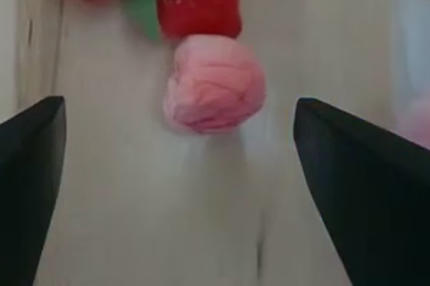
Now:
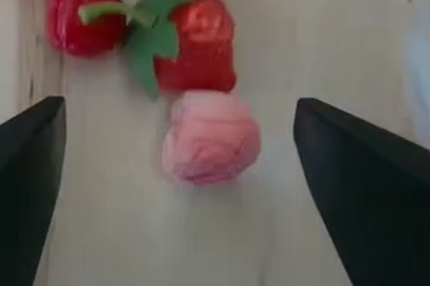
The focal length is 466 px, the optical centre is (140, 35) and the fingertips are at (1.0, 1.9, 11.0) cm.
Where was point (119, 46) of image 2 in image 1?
out of view
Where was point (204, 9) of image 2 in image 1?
out of view
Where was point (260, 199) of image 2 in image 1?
[261, 153]
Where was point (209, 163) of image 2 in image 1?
[213, 108]
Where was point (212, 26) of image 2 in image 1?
out of view
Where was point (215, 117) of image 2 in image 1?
[220, 61]
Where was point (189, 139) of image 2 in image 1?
[192, 82]
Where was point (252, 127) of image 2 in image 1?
[258, 73]
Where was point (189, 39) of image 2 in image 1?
out of view
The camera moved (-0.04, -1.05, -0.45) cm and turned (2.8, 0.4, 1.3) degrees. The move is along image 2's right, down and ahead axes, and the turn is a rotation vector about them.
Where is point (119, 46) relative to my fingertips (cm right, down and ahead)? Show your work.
Same point in image 1: out of view, so can't triangulate
Depth by eye ≈ 15.3 cm
Right of the camera = (x - centre x) * depth / focal length = (119 - 140) * 15.3 / 466 = -0.7 cm
Down from the camera = (y - centre y) * depth / focal length = (46 - 35) * 15.3 / 466 = 0.4 cm
From the fingertips = (right, down, depth) - fingertips = (-0.7, 0.4, 15.3) - (1.0, 1.9, 11.0) = (-1.7, -1.5, 4.3) cm
If I closed now, would that point be between the fingertips? no
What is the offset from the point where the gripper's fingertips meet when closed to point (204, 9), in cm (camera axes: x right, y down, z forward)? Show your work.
Same point in image 1: out of view, so can't triangulate
Depth by eye ≈ 13.0 cm
Right of the camera = (x - centre x) * depth / focal length = (204 - 140) * 13.0 / 466 = 1.8 cm
Down from the camera = (y - centre y) * depth / focal length = (9 - 35) * 13.0 / 466 = -0.7 cm
From the fingertips = (right, down, depth) - fingertips = (1.8, -0.7, 13.0) - (1.0, 1.9, 11.0) = (0.8, -2.6, 2.0) cm
If I closed now, would that point be between the fingertips? no
